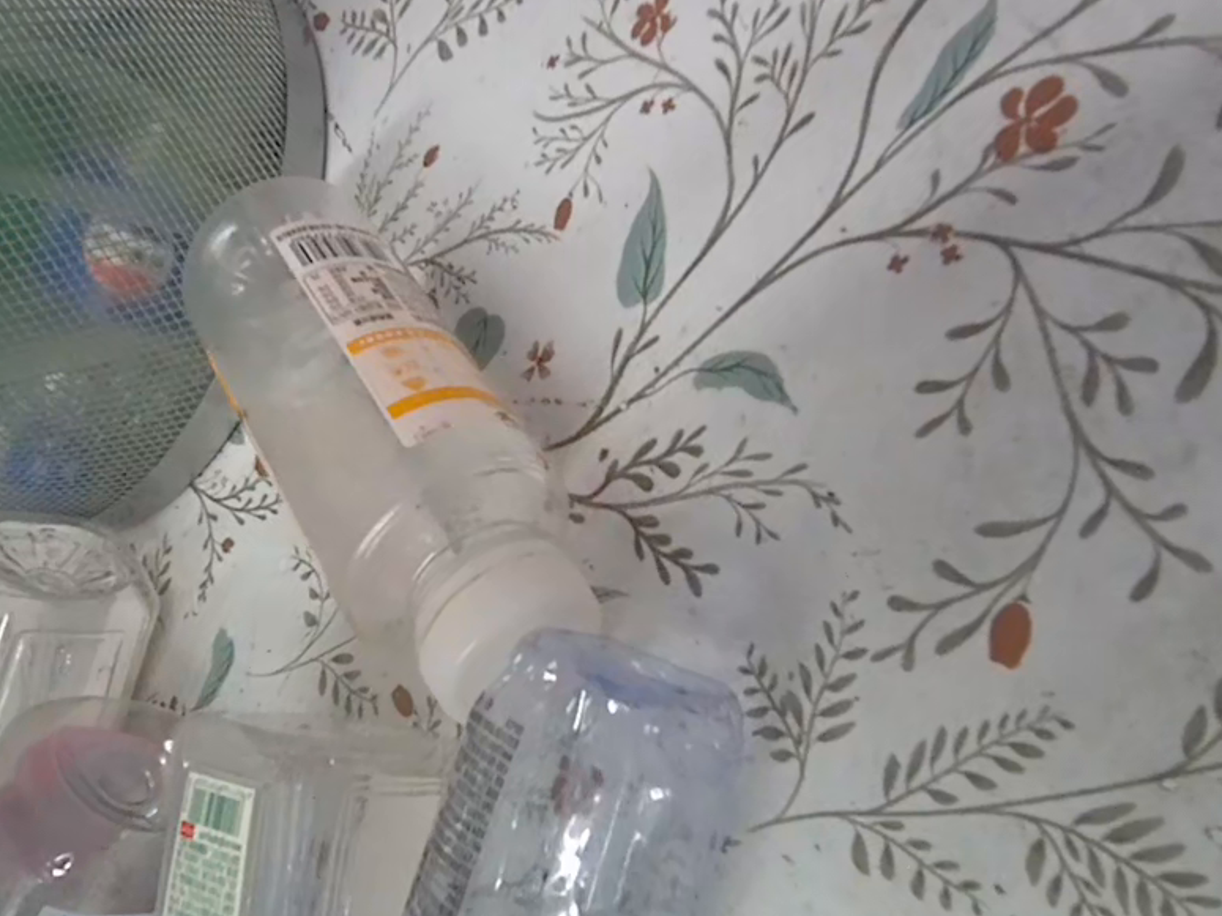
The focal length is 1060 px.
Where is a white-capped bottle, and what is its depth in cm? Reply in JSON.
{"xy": [374, 412], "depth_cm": 23.3}
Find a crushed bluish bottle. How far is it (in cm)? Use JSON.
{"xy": [524, 901], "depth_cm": 18.7}
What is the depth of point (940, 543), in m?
0.203
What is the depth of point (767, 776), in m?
0.218
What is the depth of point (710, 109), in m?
0.257
